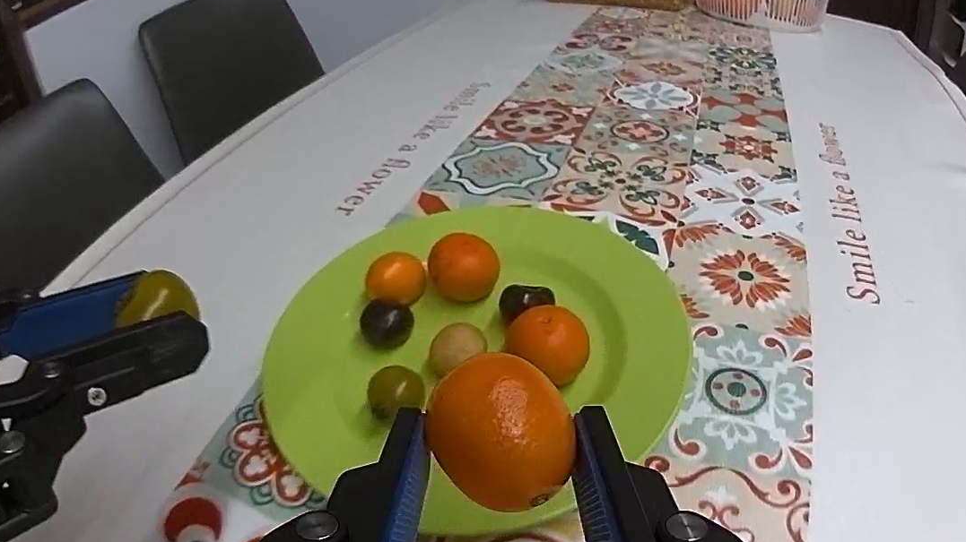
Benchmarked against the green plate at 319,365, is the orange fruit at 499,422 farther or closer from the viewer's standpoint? Closer.
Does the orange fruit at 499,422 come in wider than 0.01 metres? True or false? True.
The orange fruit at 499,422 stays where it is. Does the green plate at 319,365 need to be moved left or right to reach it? Right.
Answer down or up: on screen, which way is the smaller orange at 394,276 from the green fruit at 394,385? Up.
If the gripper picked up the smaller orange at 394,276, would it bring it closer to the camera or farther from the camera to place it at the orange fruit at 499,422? Closer.
